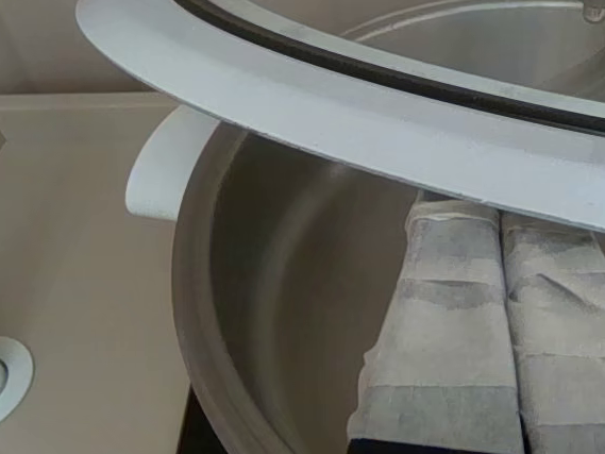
**What's the camera's distance to the surface at (292,200)?
[A] 146.3 centimetres
[B] 292.7 centimetres
[C] 73.1 centimetres
[D] 36.6 centimetres**
D

**Depth of the surface at (30,318) from the viewer?
[A] 124.6 centimetres
[B] 71.6 centimetres
[C] 41.1 centimetres
[D] 216.8 centimetres**
C

**Quick one: depth of the surface at (166,130)?
[A] 17.1 centimetres
[B] 141.8 centimetres
[C] 70.0 centimetres
[D] 34.6 centimetres**
D

